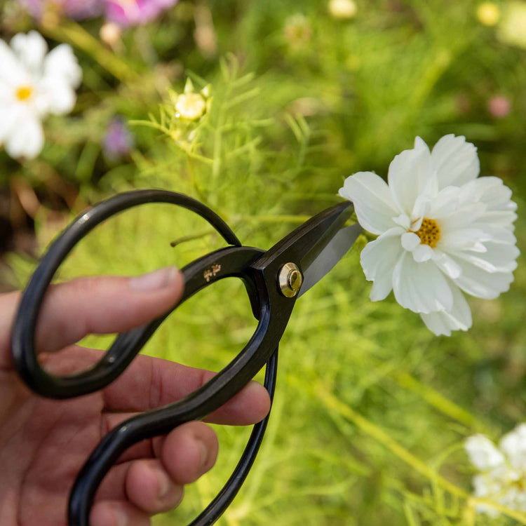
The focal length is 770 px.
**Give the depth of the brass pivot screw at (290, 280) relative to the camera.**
28.7 cm

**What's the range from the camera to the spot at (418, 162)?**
27.6 cm

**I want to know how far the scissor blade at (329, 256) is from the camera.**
30.3 cm

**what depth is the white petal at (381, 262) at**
28.0 cm

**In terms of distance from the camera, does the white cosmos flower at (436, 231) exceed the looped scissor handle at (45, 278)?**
yep

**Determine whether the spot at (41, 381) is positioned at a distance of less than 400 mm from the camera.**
yep

